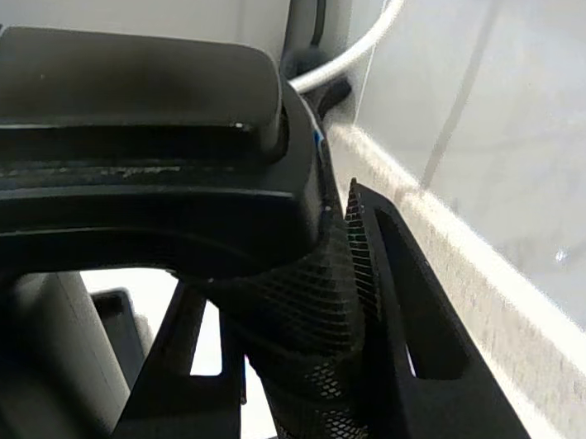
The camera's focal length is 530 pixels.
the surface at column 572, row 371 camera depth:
27.1cm
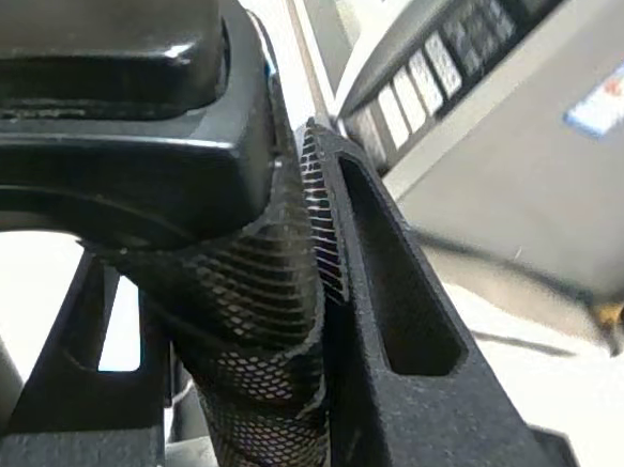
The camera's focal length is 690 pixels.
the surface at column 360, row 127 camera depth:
63.2cm
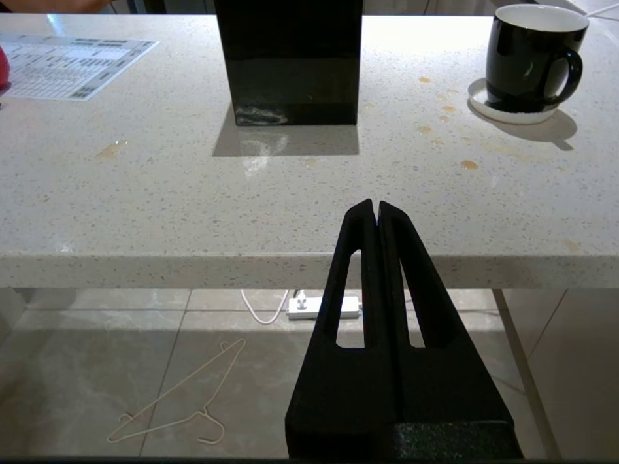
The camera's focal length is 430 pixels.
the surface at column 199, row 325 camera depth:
134.0cm
